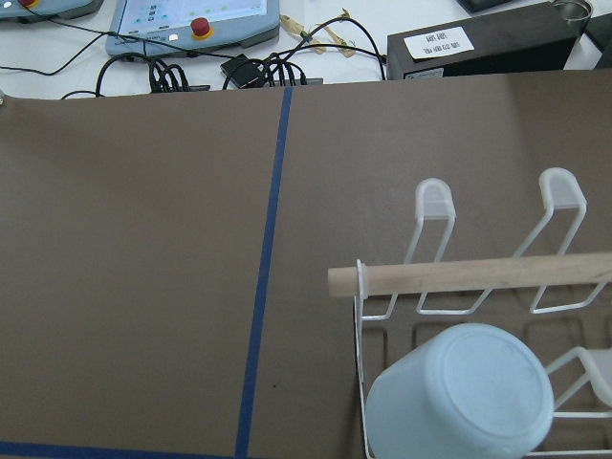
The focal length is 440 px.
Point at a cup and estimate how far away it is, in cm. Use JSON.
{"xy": [469, 396], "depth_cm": 18.3}
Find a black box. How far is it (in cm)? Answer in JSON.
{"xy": [528, 38], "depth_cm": 56.5}
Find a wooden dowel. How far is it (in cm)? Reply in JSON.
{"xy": [585, 268], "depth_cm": 19.5}
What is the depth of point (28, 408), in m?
0.369
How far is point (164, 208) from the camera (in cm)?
45.7
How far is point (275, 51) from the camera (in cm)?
72.0
